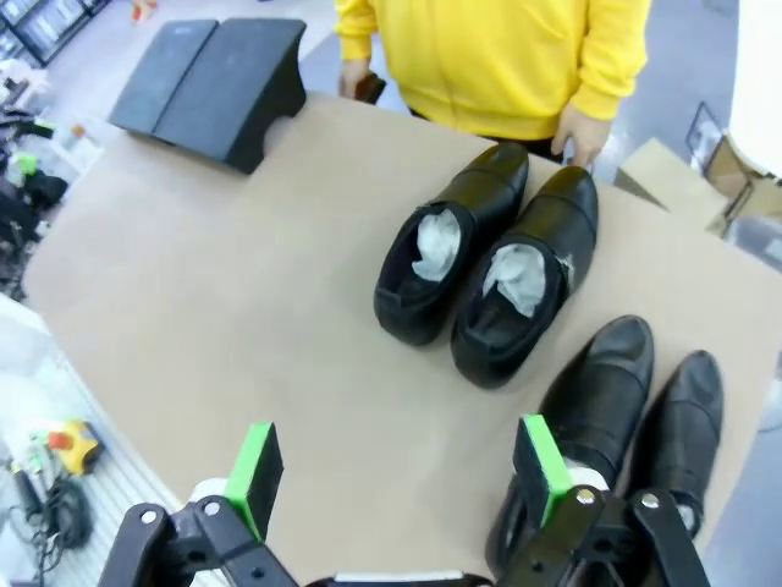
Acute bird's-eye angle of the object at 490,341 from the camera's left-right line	52°
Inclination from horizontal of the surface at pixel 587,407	37°
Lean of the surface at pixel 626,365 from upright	72°
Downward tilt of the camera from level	63°
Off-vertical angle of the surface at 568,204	70°
